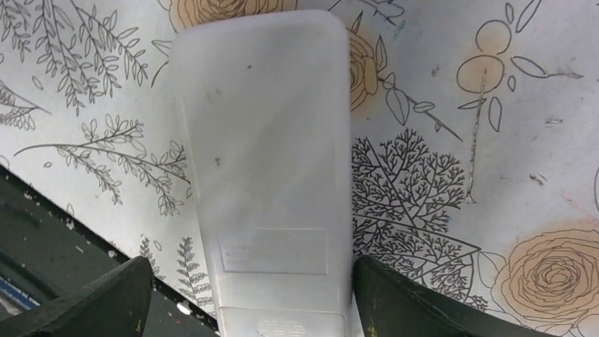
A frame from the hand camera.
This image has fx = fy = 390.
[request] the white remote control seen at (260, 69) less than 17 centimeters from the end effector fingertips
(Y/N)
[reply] Y
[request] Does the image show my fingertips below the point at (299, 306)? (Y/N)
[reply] N
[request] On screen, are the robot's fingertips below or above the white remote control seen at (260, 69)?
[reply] below
